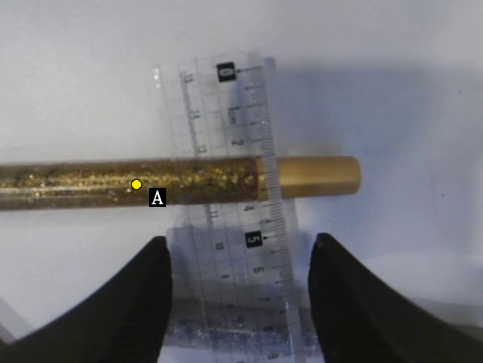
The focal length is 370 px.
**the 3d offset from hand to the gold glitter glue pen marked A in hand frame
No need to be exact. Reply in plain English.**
Approximately 3 cm to the left, 2 cm up and 0 cm forward.

